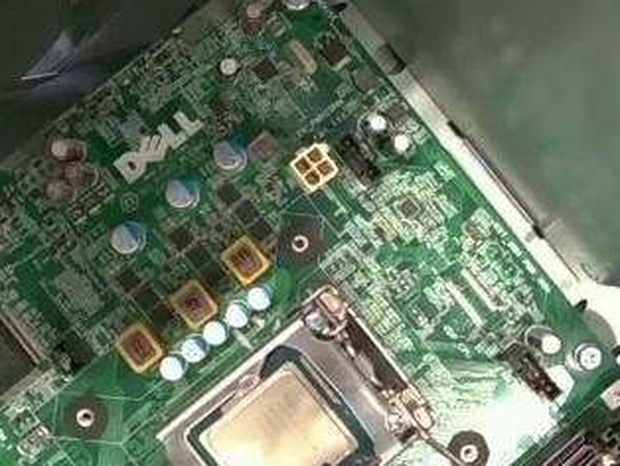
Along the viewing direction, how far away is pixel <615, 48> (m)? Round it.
0.13 m
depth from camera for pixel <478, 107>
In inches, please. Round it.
8 in
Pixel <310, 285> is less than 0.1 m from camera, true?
No
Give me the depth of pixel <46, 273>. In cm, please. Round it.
22 cm
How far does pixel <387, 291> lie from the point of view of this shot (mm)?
224 mm
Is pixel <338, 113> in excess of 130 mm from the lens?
Yes
